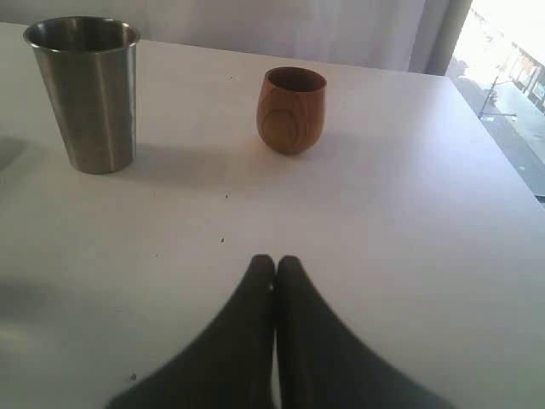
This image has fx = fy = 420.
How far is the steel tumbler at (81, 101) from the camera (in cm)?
36.9
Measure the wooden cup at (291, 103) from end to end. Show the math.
Actual size ≈ 9.5 cm
Opposite edges: (287, 155), (294, 68)
Apparent size = √((294 − 287)² + (155 − 68)²) = 87 px
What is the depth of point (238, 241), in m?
0.35
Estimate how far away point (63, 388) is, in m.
0.24
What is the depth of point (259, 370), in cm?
6.6
